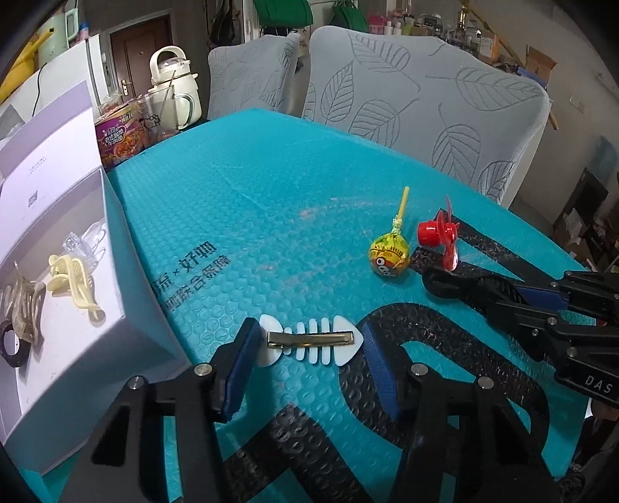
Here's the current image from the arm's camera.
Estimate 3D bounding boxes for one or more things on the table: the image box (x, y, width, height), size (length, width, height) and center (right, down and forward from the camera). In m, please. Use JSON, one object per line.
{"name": "yellow wrapped lollipop", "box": [368, 186, 42, 90], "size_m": [0.061, 0.024, 0.021], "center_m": [0.053, -0.011, 0.157]}

